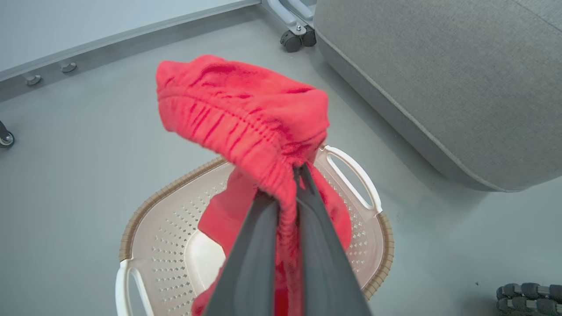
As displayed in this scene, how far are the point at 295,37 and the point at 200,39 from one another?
0.957 feet

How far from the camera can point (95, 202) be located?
402mm

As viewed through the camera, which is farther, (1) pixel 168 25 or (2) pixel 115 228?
(1) pixel 168 25

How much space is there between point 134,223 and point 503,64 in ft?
1.659

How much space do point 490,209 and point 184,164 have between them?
66.8 centimetres

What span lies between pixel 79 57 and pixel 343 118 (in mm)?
757

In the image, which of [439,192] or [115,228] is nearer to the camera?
[115,228]

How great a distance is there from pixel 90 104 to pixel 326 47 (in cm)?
59.8

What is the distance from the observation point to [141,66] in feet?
1.915

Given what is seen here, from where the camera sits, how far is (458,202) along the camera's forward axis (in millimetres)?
452

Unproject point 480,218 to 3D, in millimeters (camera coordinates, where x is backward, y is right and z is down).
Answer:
(-437, 421, 144)

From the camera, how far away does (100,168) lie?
0.435m

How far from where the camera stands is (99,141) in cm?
46.5

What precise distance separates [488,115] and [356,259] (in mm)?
282

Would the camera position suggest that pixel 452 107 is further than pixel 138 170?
No

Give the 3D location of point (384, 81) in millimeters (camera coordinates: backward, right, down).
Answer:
(-424, 206, -138)

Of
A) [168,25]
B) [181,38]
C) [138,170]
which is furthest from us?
[181,38]

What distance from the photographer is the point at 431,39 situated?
1.057 ft

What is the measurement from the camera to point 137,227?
0.820ft

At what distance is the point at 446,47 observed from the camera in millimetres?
311

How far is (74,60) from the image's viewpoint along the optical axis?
57.0 centimetres

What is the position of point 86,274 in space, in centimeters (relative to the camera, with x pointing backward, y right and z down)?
(-34.5, -32.9, 21.1)

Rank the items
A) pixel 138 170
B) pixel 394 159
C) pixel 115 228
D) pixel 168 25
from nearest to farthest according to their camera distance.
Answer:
pixel 115 228, pixel 138 170, pixel 394 159, pixel 168 25
